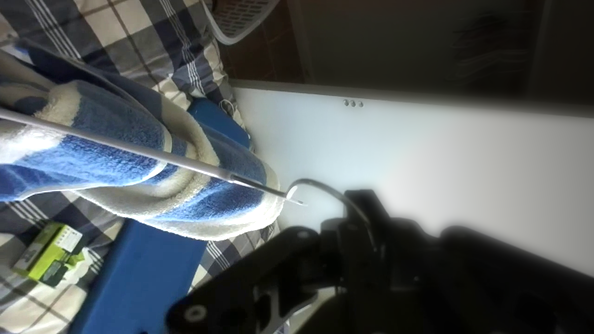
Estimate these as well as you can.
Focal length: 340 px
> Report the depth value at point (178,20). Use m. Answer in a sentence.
From the lens, point (178,20) is about 1.07 m away.
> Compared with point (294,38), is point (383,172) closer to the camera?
yes
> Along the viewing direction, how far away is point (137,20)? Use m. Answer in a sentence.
Point (137,20) has a depth from the camera of 0.96 m.
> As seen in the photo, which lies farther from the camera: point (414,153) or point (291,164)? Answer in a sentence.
Of point (414,153) and point (291,164), the one with the larger depth is point (291,164).
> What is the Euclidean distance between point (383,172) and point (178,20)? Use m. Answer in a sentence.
The vector from point (383,172) to point (178,20) has a length of 0.86 m.
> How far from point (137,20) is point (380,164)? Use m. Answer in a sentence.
Going straight from point (380,164) to point (137,20) covers 0.89 m.
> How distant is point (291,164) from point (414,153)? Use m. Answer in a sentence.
Going straight from point (414,153) to point (291,164) covers 0.58 m.
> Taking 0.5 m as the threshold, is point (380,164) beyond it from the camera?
yes
